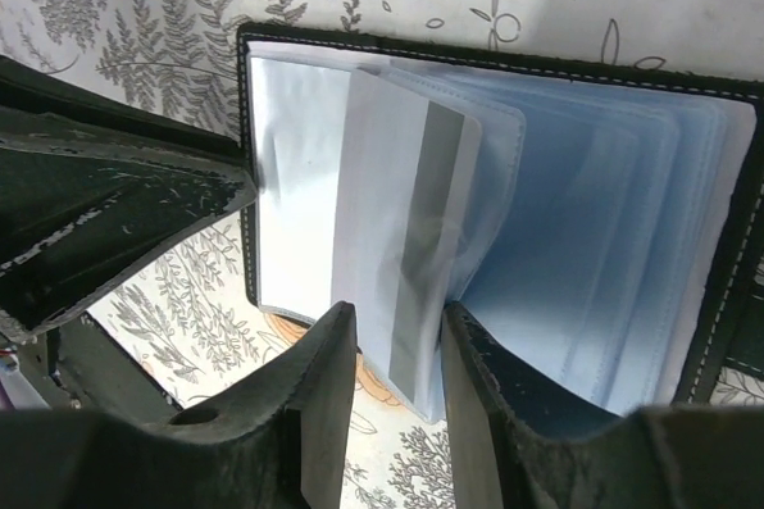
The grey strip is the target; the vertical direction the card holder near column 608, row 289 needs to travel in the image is up.
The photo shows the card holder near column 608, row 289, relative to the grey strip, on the right.
